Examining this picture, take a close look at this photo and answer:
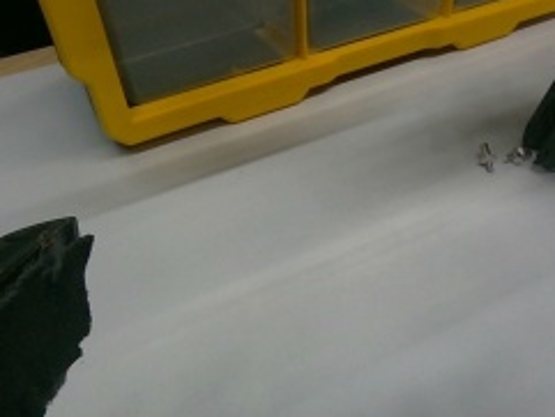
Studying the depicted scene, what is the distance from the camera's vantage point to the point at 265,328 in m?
0.211

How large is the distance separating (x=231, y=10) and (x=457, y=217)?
17.8 cm

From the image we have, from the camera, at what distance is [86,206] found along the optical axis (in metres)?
0.280

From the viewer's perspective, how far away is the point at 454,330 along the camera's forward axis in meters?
0.203

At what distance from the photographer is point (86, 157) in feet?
1.032

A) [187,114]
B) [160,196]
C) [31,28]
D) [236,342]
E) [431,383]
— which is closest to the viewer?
[431,383]

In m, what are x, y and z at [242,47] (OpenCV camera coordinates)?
(-0.022, -0.102, 0.319)

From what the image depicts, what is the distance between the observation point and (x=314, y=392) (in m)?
0.188

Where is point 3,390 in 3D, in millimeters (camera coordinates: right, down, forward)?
(-37, 25, 68)

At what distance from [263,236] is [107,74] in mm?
126

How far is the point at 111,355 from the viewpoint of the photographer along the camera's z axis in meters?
0.207

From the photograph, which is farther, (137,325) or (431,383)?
(137,325)

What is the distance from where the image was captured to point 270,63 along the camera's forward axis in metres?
0.333

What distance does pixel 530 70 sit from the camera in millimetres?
355

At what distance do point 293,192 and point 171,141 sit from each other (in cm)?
9.5

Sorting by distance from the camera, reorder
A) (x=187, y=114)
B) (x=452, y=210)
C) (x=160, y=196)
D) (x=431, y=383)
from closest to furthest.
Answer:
(x=431, y=383)
(x=452, y=210)
(x=160, y=196)
(x=187, y=114)

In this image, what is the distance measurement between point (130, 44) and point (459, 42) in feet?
0.800

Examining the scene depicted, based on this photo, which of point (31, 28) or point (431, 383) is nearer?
point (431, 383)

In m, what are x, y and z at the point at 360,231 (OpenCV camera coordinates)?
(0.041, 0.012, 0.249)

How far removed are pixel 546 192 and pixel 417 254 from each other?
8.5 centimetres

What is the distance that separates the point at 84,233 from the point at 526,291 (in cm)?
21.7

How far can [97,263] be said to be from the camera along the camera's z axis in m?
0.246

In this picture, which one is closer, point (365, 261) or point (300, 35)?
point (365, 261)
